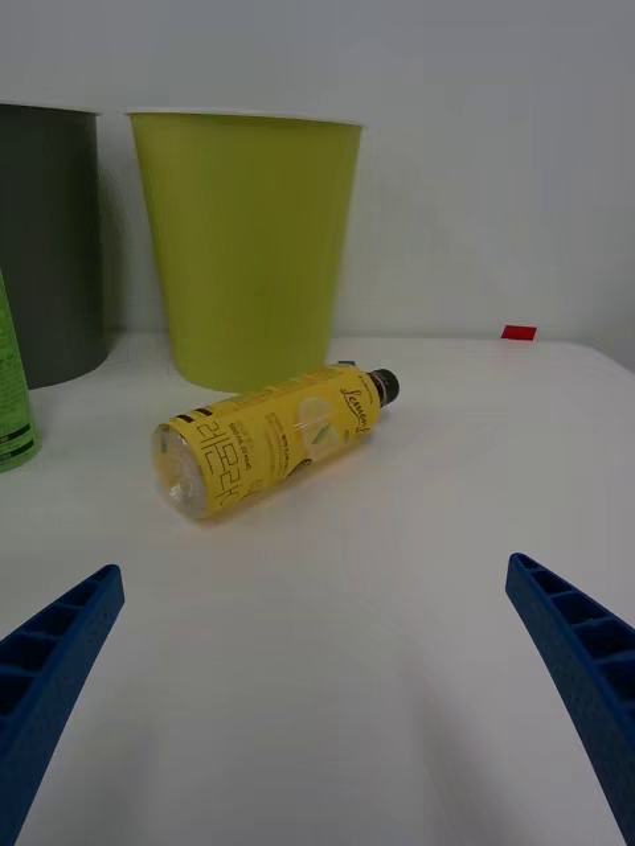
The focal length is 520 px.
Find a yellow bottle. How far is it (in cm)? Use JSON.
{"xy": [271, 440], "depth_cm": 32.2}
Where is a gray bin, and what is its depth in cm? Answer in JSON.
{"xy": [45, 246], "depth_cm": 42.9}
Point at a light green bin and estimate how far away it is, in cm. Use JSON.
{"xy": [246, 251], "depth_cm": 41.7}
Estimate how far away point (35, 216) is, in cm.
41.2
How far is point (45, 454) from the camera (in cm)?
38.2
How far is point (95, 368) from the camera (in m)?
0.53
